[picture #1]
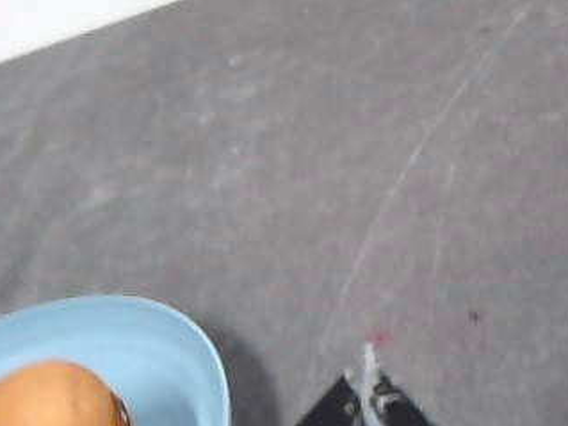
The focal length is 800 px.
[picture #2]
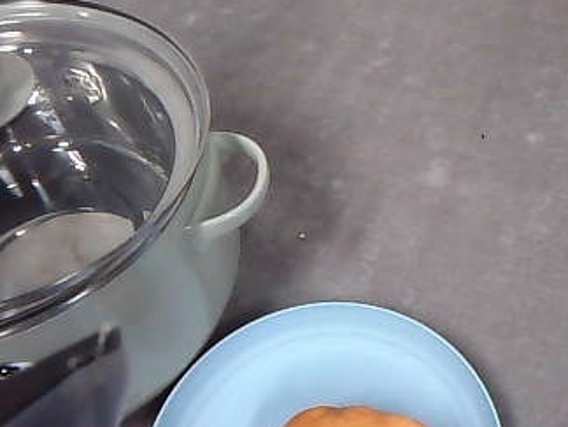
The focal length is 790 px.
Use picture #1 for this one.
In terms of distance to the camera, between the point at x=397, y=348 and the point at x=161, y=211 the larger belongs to the point at x=161, y=211.
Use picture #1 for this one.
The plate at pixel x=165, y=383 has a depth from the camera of 32.0 cm.
